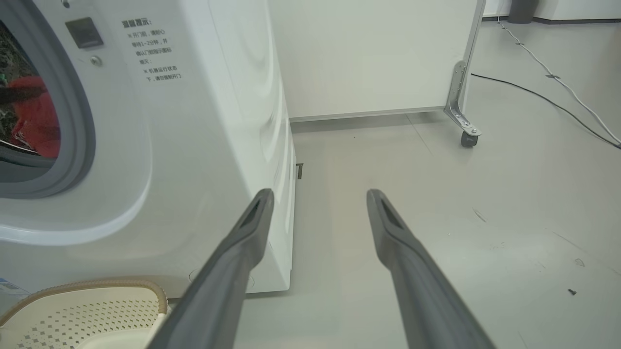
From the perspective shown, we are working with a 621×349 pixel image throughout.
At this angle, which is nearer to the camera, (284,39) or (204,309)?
(204,309)

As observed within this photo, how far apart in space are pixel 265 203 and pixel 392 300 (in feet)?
1.465

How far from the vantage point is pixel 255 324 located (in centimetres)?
44.5

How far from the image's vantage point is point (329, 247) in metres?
0.558

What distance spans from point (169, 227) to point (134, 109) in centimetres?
15.8

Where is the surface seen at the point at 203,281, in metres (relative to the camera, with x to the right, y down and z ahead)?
(-0.030, 0.027, 0.068)

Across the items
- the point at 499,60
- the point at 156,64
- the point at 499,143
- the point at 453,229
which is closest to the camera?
the point at 156,64

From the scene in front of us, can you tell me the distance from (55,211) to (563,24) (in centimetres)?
336.8

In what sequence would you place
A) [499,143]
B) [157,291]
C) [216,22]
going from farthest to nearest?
[499,143]
[157,291]
[216,22]

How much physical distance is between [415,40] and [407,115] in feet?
1.088

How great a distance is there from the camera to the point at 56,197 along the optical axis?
0.993ft

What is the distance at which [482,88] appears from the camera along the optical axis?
111.6cm

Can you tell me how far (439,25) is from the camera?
26.77 inches

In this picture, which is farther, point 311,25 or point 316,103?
point 316,103

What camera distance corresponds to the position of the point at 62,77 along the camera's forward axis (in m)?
0.206

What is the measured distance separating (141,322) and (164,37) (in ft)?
1.604

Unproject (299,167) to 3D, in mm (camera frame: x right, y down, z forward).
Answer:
(-29, -71, 801)

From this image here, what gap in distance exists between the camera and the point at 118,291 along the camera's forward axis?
383 mm

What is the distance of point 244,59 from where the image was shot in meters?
0.315

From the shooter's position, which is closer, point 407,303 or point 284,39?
point 407,303

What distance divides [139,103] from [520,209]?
30.89 inches

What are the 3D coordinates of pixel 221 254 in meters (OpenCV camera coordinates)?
(-0.028, 0.021, 0.078)

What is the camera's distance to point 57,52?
0.194 m
